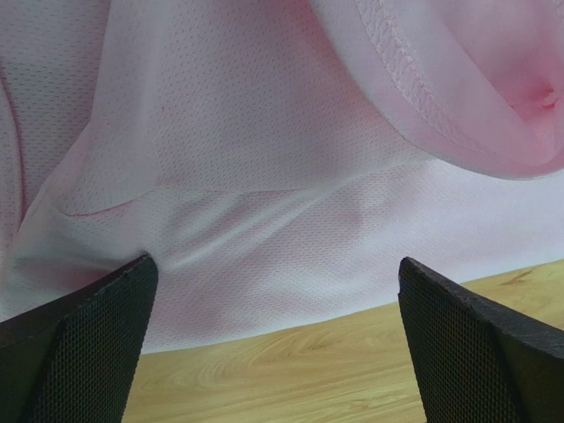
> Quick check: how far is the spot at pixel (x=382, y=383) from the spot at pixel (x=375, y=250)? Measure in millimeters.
I'd say 156 mm.
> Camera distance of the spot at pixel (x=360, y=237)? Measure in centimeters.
Its depth is about 17.6 cm.
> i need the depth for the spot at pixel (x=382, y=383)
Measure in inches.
About 11.8 in.
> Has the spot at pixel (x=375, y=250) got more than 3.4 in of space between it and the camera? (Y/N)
Y
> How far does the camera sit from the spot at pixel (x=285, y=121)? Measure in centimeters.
The depth is 12.8 cm.
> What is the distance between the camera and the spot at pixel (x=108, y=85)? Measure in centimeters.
Roughly 10.4 cm from the viewpoint.
